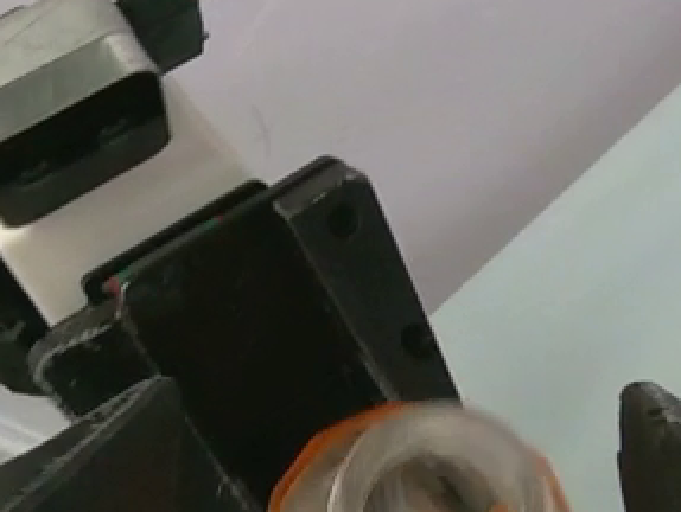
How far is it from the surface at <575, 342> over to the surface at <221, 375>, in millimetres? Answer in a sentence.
Taking depth into account, the surface at <575, 342> and the surface at <221, 375> are 512 mm apart.
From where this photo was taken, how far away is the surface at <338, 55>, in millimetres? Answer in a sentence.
From the viewpoint of this photo, the surface at <338, 55> is 787 mm away.
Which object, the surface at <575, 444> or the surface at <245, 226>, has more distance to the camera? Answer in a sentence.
Measured from the camera, the farther of the surface at <575, 444> and the surface at <245, 226> is the surface at <575, 444>.
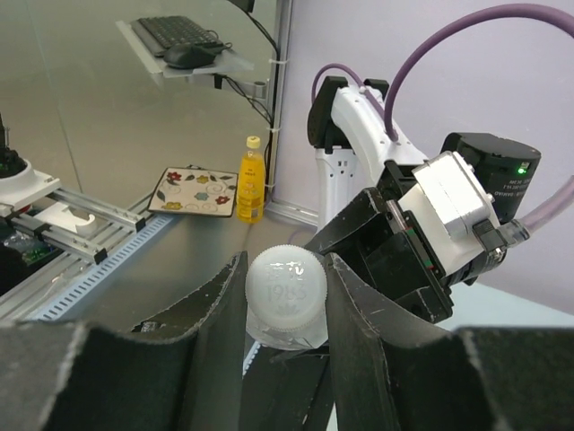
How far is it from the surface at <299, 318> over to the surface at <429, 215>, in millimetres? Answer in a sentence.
Taking depth into account, the surface at <299, 318> and the surface at <429, 215> are 128 mm apart.
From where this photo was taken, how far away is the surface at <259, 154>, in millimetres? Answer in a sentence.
From the viewpoint of this photo, the surface at <259, 154> is 817 mm away.
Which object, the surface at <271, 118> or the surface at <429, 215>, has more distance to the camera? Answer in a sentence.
Measured from the camera, the farther of the surface at <271, 118> and the surface at <429, 215> is the surface at <271, 118>.
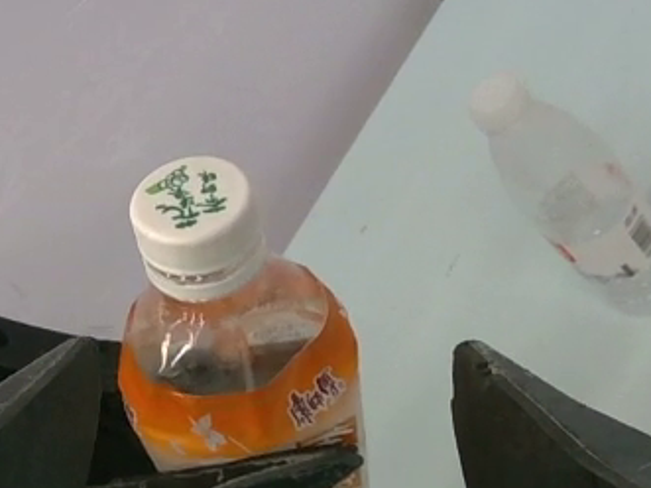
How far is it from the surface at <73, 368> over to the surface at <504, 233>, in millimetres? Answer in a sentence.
Taking depth into account, the surface at <73, 368> and the surface at <504, 233> are 597 mm apart.
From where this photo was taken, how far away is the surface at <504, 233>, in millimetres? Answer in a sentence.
From the viewpoint of this photo, the surface at <504, 233> is 689 mm away.
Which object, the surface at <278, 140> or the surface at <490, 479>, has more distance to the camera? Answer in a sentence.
Measured from the camera, the farther of the surface at <278, 140> and the surface at <490, 479> is the surface at <278, 140>.
